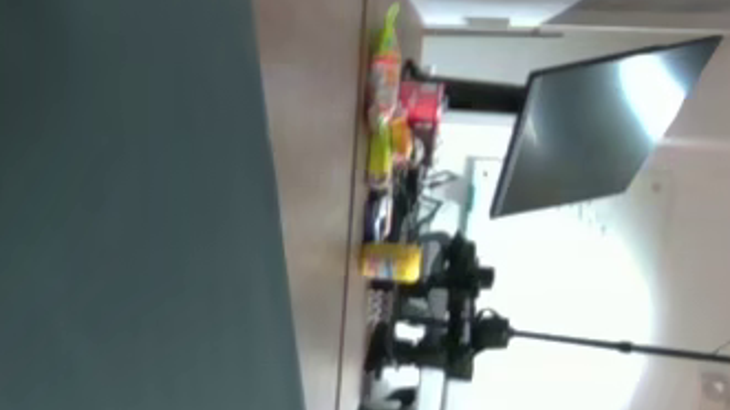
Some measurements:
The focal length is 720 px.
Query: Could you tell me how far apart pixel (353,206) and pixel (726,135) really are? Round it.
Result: 2.7 m
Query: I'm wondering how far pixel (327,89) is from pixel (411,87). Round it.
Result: 0.5 m
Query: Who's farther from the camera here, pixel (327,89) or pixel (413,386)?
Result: Pixel (413,386)
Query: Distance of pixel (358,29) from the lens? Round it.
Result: 0.9 m
